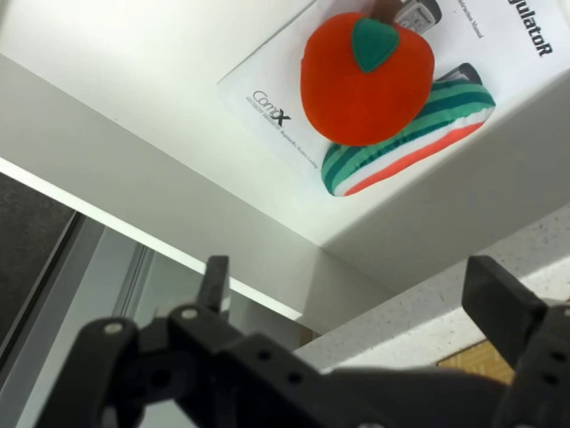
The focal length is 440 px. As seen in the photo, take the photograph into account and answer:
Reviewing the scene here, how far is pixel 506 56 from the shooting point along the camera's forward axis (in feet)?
1.04

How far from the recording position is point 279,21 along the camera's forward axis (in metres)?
0.31

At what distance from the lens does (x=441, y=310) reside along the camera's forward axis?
0.27 metres

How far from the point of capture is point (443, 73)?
1.075 ft

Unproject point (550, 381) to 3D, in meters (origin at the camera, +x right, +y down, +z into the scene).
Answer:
(0.051, 0.032, 0.087)

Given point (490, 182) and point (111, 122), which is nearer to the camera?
point (111, 122)

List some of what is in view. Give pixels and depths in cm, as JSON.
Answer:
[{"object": "drawer", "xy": [135, 178], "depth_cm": 35.0}]

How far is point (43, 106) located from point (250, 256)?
209mm

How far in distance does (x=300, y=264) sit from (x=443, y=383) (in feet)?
1.14

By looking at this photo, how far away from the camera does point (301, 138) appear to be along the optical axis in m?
0.37

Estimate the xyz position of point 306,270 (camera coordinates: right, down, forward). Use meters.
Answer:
(0.021, 0.057, 0.441)

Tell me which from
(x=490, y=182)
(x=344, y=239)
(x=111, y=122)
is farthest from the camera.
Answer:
(x=344, y=239)

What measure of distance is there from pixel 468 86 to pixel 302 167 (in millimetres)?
148

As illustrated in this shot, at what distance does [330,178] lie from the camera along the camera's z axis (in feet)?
1.20

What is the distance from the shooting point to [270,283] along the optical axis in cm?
39.5

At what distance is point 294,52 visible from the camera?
1.050 feet

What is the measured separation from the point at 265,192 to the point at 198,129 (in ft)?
0.30

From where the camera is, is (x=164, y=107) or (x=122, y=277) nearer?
(x=164, y=107)
